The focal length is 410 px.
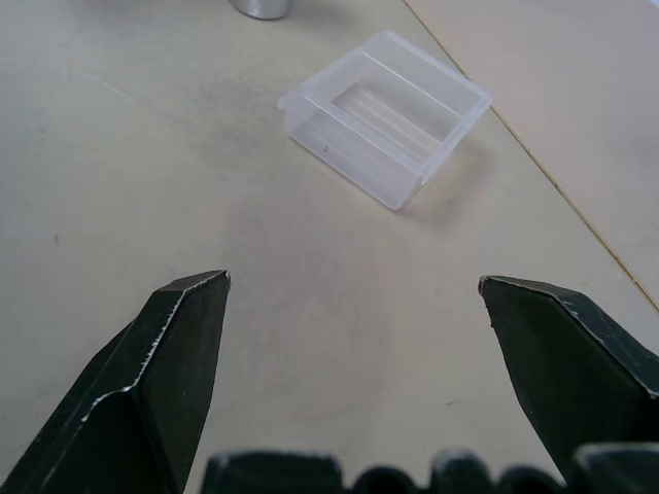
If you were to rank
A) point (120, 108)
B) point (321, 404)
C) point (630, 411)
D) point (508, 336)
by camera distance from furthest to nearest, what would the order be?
point (120, 108), point (321, 404), point (508, 336), point (630, 411)

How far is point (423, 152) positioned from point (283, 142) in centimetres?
9.9

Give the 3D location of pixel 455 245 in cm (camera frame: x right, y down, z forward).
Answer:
(8.1, 0.0, 24.8)

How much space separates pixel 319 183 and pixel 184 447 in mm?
196

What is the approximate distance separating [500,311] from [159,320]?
74 mm

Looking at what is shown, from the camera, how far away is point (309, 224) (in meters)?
0.232

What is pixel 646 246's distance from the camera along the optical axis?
282 mm

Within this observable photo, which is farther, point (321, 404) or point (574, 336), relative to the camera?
point (321, 404)

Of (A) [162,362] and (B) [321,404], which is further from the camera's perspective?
(B) [321,404]

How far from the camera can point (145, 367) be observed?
0.060 metres

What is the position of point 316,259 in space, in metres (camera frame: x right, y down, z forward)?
(-0.004, 0.008, 0.220)

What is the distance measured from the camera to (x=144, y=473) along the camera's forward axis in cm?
6.2

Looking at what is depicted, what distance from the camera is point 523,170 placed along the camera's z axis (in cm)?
30.1

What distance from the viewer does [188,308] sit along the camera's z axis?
0.245ft

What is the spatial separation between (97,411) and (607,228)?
32.9 centimetres

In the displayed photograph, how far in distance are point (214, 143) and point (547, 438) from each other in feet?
0.742

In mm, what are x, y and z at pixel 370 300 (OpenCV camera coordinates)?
(24, 28, 213)

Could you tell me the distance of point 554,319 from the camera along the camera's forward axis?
0.073 meters

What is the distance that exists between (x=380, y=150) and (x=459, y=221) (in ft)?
0.235

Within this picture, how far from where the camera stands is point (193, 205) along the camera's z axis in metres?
0.219

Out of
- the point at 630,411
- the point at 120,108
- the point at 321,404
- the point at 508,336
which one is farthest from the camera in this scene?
the point at 120,108

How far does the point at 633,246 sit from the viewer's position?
28.0cm

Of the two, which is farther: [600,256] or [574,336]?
[600,256]
